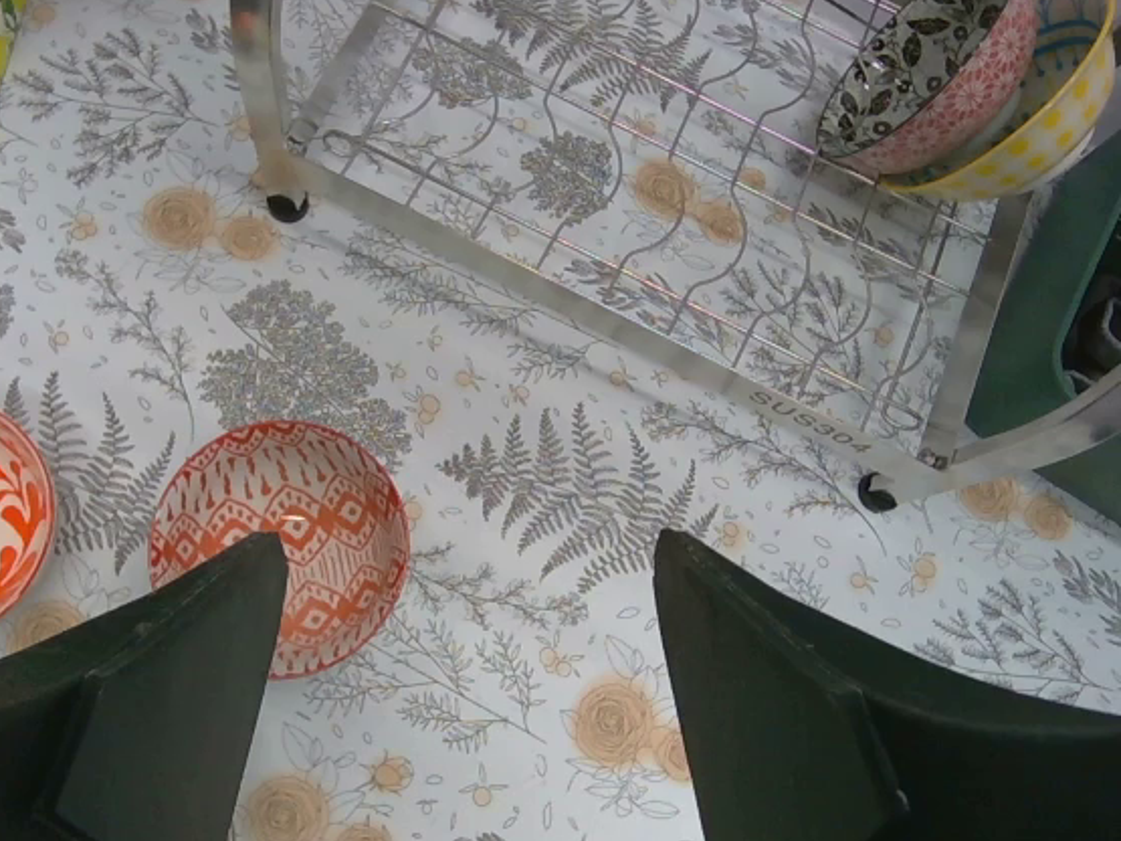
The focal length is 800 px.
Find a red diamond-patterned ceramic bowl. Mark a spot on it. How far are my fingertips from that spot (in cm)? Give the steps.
Where the fingertips would meet: at (468, 551), depth: about 14.9 cm
Red diamond-patterned ceramic bowl: at (293, 480), depth: about 40.7 cm
Forward = object depth - fingertip depth = 40.7 - 14.9 = 25.8 cm
Right of the fingertips: about -9.2 cm
Down from the fingertips: about -0.4 cm
Total distance = sqrt(forward^2 + right^2 + down^2) = sqrt(25.8^2 + (-9.2)^2 + (-0.4)^2) = 27.4 cm
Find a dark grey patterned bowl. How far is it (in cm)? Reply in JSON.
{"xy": [915, 126], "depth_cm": 38.8}
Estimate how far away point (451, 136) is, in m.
0.480
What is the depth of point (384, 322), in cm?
44.9
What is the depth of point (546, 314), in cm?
46.1
